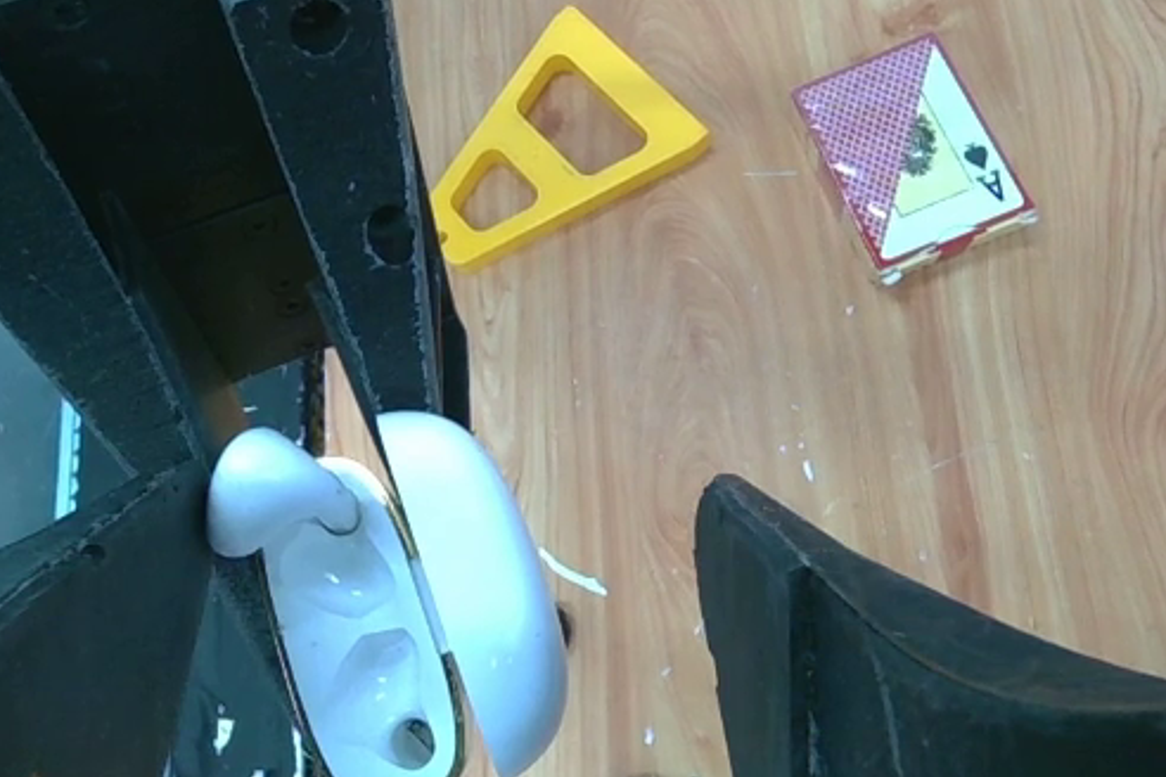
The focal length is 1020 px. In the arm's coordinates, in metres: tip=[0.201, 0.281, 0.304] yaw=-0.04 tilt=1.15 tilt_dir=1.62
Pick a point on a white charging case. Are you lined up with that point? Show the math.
White charging case: at (408, 617)
Spot straight below the gripper: (451, 486)
Error right in the image ≈ -0.007 m
Error up in the image ≈ -0.018 m
Image right, in the arm's axes = (cos(yaw), sin(yaw)) = (cos(-0.04), sin(-0.04)) = (0.999, -0.040)
Image up, in the arm's axes = (-sin(yaw), cos(yaw)) = (0.040, 0.999)
Move = error right * image right + error up * image up = -0.007 * (0.999, -0.040) + (-0.018) * (0.040, 0.999) = (-0.008, -0.018) m
Goal = tip + move = (0.201, 0.281) + (-0.008, -0.018) = (0.193, 0.263) m
Length of the move = sqrt((-0.008)^2 + (-0.018)^2) = 0.01970 m
Lined up (within 0.02 m)? 0.01970 < 0.02, so yes
